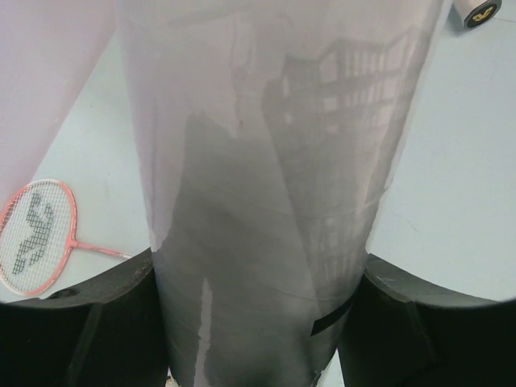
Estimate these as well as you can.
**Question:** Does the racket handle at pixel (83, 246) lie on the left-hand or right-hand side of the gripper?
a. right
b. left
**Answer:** b

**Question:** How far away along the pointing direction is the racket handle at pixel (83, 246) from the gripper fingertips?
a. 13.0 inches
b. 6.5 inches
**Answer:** b

